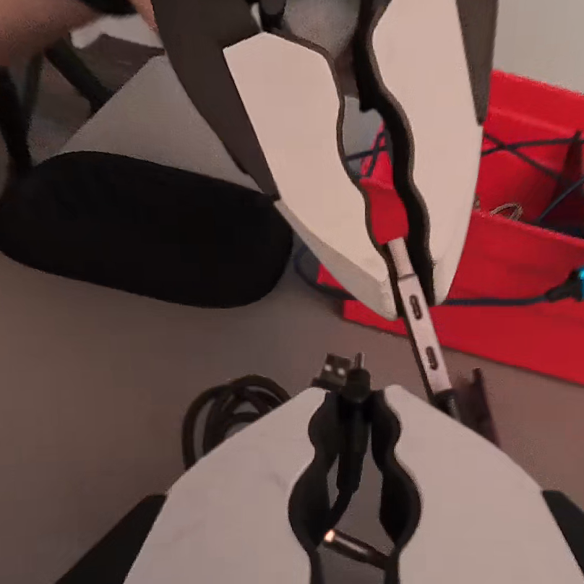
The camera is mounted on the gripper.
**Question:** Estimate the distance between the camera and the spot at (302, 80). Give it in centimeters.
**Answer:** 18.1

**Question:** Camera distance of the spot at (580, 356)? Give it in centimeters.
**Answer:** 34.0

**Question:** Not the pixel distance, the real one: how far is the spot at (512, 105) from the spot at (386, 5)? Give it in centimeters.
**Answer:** 33.2

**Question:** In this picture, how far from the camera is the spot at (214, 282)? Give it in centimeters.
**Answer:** 37.9

